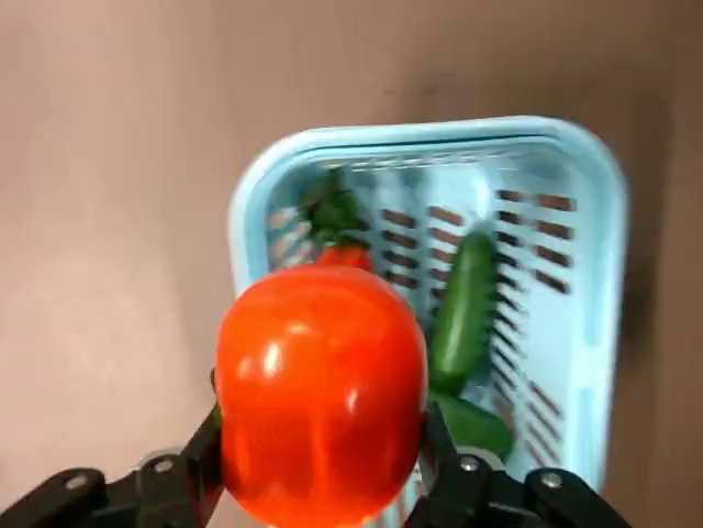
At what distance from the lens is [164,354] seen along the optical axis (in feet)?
1.294

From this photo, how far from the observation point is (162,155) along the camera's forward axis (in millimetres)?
353

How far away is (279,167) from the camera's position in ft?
0.688

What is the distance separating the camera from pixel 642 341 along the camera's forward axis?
1.294 feet

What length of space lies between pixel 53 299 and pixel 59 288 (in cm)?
1.3

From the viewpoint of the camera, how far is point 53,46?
33.3 cm

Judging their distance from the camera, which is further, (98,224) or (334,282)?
(98,224)

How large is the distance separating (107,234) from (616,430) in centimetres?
51.3

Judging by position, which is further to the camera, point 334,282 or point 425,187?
point 425,187

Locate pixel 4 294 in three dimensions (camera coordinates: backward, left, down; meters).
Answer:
(-0.380, 0.313, 0.026)

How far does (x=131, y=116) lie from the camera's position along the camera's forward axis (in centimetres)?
34.5

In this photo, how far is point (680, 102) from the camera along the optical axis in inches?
13.61

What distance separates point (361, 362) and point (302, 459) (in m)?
0.031

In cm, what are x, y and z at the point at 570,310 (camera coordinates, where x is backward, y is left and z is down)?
(-25.0, -12.9, 2.7)

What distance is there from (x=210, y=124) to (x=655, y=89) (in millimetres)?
364

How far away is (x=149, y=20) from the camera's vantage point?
32.9 cm

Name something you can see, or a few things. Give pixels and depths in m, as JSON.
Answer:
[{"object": "tomato", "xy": [321, 389], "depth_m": 0.109}, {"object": "basket", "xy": [439, 134], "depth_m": 0.205}, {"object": "green cucumber", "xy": [464, 309], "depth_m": 0.340}]

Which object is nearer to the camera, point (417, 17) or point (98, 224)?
point (417, 17)
